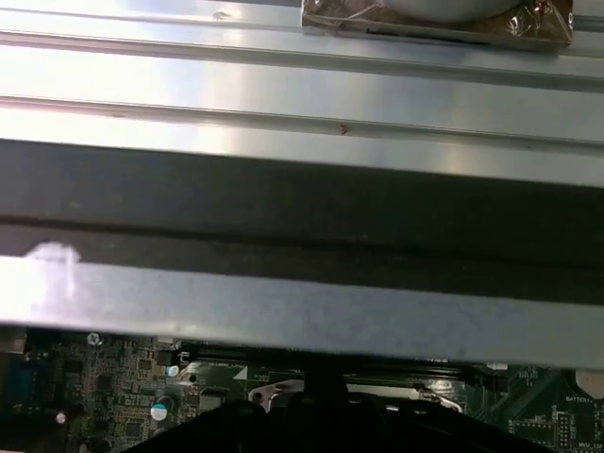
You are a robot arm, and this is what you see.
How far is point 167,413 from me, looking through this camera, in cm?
About 17.7 cm.
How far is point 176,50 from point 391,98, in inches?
It comes to 5.2 in.
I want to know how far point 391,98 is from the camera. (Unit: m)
It's 0.225 m away.
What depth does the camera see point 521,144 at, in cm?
About 22.4 cm.
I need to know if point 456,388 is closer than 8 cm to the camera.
no
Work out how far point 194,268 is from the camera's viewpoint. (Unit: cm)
It's about 4.5 cm away.
